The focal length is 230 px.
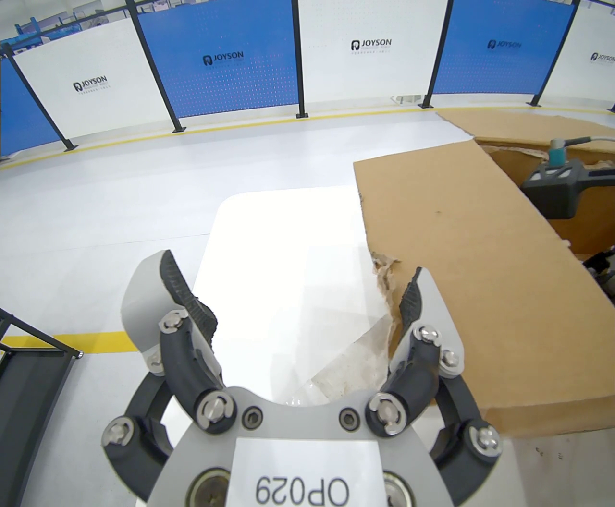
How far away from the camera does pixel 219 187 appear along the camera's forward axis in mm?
1768

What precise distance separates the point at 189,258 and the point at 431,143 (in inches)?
88.25

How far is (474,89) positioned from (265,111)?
2.39 meters

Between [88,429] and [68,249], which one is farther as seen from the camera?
[68,249]

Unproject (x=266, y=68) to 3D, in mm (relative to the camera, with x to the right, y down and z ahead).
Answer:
(-325, -1920, 2234)

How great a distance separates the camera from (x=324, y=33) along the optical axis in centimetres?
203.8

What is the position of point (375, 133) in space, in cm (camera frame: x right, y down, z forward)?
(75.5, -122.6, 221.0)

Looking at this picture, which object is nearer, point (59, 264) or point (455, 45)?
point (59, 264)

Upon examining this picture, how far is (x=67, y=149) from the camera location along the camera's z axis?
8.403ft

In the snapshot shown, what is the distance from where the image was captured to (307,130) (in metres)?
2.33

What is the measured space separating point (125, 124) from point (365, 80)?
8.927 feet

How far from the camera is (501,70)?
227.1 cm

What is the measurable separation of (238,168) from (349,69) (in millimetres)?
1600

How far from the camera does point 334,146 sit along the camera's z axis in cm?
207.5

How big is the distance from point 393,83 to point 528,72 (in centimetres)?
157.8

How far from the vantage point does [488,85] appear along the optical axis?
2390mm

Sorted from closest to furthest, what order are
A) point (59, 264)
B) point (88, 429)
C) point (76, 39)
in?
point (88, 429) < point (59, 264) < point (76, 39)

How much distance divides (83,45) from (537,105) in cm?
503.6

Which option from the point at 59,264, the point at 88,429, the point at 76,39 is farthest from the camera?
the point at 76,39

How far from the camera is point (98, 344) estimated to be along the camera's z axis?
1.04m

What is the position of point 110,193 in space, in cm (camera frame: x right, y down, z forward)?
(-157.0, -55.0, 184.4)

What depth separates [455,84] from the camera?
2.40 m
